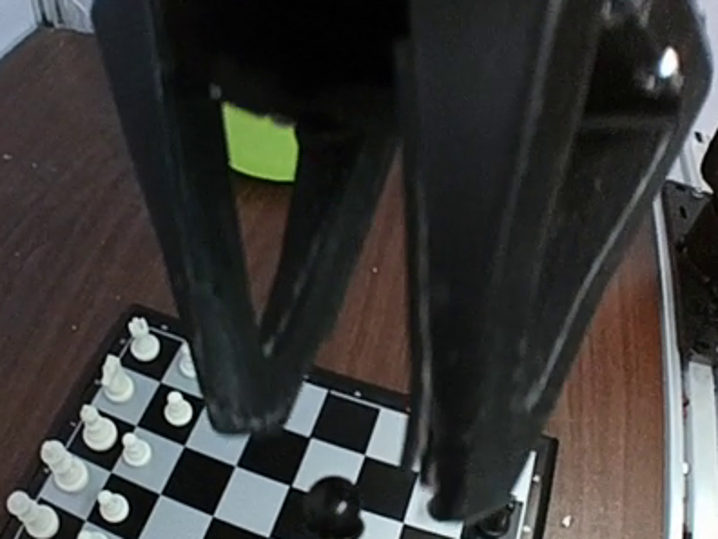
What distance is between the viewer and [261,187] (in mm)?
481

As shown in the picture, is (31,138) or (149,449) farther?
(31,138)

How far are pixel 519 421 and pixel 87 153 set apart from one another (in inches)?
19.92

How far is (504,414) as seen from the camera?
0.066 m

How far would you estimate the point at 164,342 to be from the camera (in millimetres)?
364

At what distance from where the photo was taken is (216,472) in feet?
1.032

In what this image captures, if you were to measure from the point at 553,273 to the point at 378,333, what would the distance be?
32.8 cm

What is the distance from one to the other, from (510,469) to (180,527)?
27.1 cm

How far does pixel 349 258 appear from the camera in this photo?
115mm

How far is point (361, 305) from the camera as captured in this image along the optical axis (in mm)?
417

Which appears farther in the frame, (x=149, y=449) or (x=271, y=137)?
(x=271, y=137)

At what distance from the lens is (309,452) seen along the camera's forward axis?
0.329 m

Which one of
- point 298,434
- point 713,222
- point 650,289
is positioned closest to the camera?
point 298,434

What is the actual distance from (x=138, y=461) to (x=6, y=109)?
1.352 ft

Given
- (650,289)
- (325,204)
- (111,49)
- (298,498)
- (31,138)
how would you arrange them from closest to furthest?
(111,49), (325,204), (298,498), (650,289), (31,138)

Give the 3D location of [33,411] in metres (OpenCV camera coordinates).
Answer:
(-0.203, 0.090, 0.339)

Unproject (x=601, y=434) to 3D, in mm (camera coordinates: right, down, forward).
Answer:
(158, 107, 369)

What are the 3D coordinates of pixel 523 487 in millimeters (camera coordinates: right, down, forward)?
(94, 124, 326)

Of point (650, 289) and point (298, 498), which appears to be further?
point (650, 289)

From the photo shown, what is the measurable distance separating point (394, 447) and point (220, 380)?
26.1 cm

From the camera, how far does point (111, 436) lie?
0.315 meters

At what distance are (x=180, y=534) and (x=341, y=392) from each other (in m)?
0.125

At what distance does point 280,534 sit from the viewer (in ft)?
0.973
